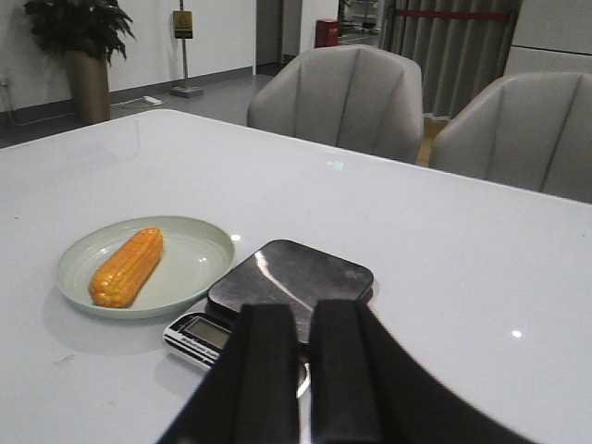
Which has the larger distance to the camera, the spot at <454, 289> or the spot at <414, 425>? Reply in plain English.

Of the pair the spot at <454, 289> and the spot at <414, 425>, the one farther out is the spot at <454, 289>.

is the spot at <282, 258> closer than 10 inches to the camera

No

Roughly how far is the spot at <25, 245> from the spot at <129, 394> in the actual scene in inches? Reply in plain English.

The distance of the spot at <25, 245> from the spot at <129, 394> is about 12.0 inches.

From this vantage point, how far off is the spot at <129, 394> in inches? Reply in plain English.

Looking through the camera, the spot at <129, 394> is about 15.3 inches away.

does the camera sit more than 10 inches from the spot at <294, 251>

Yes

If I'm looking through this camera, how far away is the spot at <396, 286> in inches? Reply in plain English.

The spot at <396, 286> has a depth from the camera of 21.3 inches.

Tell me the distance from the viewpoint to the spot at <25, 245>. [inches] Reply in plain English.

As far as I can tell, the spot at <25, 245> is 23.2 inches from the camera.

